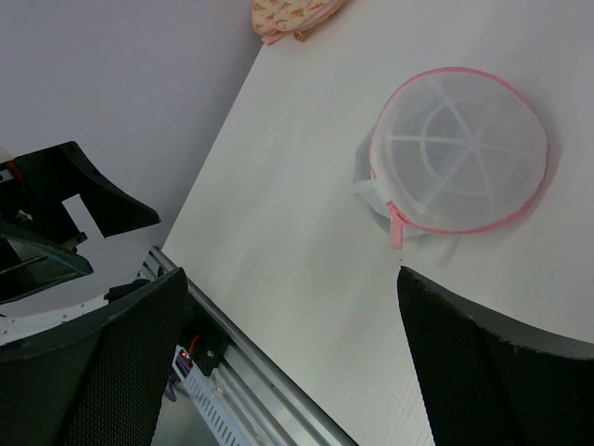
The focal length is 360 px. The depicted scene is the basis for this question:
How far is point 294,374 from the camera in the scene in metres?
0.451

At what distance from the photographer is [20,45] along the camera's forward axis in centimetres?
62.2

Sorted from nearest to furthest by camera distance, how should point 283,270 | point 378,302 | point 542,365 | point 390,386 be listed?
point 542,365, point 390,386, point 378,302, point 283,270

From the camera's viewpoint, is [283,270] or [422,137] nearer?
[422,137]

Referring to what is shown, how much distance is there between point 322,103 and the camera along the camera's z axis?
59.8 cm

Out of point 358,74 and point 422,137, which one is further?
point 358,74

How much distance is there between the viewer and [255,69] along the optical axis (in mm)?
811

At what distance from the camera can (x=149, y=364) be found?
0.109 m

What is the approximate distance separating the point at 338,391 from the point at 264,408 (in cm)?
12.0

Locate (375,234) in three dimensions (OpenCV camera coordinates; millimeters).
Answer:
(97, 13, 439)

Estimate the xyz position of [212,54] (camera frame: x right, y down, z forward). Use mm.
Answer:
(-193, -392, 835)

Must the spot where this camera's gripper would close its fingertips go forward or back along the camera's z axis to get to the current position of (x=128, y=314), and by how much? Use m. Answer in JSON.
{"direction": "back", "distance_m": 0.053}

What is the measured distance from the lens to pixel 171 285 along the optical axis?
12.8 centimetres

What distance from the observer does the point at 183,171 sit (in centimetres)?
87.1

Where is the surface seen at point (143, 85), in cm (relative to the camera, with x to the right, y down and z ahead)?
(-32.1, -29.3, 76.2)

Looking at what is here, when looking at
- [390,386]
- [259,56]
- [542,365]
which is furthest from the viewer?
[259,56]

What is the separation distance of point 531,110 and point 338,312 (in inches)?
11.42

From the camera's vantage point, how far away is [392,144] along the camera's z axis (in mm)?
323

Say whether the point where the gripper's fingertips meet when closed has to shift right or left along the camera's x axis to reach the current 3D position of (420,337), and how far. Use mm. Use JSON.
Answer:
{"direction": "right", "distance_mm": 44}

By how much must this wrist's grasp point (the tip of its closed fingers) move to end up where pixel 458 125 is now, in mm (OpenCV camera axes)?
(145, -107, 168)

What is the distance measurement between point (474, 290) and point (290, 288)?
0.242 meters

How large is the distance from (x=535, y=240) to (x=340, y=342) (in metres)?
0.228

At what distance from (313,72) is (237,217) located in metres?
0.296

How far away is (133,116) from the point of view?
0.767 m

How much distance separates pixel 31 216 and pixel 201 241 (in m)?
0.396

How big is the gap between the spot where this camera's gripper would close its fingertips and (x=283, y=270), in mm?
381

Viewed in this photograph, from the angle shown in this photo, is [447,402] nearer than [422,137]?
Yes
